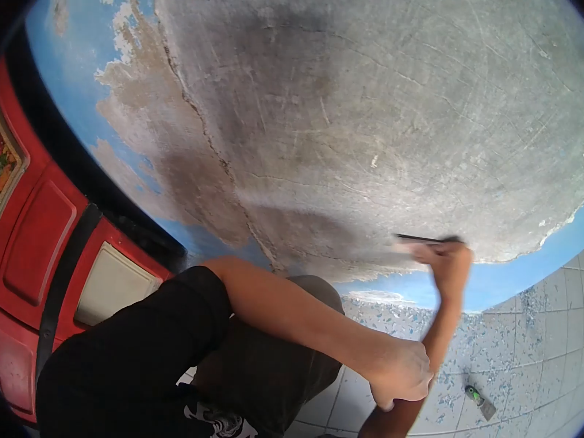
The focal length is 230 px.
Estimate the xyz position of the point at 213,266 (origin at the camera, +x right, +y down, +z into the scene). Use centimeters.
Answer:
(-9.5, 5.6, 25.8)

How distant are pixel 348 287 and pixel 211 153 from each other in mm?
478

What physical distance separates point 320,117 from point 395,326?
0.607 meters

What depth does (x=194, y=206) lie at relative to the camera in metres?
0.431

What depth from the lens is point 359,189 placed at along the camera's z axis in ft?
0.819

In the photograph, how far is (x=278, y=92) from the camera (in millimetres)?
174

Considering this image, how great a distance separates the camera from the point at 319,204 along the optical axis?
0.984 feet

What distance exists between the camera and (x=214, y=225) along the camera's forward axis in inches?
18.88

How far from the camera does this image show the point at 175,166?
12.83 inches

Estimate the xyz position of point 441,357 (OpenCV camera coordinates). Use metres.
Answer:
(0.205, 0.194, 0.218)

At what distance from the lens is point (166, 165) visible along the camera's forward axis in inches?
12.99

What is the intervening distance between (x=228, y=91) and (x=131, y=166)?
323mm

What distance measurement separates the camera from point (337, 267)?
1.566 feet

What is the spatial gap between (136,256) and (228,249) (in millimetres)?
283

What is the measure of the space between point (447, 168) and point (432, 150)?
0.028 metres

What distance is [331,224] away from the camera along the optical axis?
33.8 cm

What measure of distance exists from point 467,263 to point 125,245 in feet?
2.544

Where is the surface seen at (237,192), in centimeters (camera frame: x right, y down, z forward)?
(-8.4, -4.0, 34.1)
